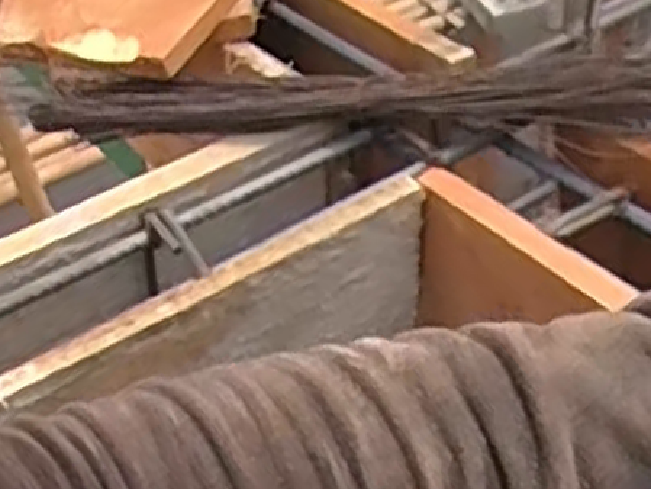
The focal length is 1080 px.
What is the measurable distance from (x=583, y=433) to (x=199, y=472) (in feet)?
0.358

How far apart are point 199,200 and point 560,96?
20.0 cm

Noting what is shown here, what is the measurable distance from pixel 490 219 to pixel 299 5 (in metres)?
0.319

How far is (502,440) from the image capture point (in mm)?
311

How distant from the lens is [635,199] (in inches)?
22.54

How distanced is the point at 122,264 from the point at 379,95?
171 mm

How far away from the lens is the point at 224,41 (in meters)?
0.696

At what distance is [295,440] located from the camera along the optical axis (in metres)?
0.311

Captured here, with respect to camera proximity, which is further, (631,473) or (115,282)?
(115,282)

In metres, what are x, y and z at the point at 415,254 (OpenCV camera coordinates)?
(0.048, 0.005, 0.592)

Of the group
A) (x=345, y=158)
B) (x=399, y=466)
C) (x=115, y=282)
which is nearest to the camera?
(x=399, y=466)

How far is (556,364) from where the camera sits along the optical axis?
323 millimetres

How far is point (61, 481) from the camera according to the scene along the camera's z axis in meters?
0.295

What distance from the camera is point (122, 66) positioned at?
0.644m

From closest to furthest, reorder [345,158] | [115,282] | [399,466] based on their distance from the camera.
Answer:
[399,466] → [115,282] → [345,158]

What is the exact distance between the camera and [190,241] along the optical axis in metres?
0.578

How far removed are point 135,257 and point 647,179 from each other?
270 millimetres

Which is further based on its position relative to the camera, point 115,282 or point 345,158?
point 345,158

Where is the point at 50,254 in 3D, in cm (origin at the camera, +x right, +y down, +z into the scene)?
(-14.3, 0.5, 55.2)

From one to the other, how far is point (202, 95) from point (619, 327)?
351 mm

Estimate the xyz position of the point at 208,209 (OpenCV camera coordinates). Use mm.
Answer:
(-65, -19, 587)

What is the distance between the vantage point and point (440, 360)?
328mm

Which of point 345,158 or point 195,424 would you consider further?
point 345,158
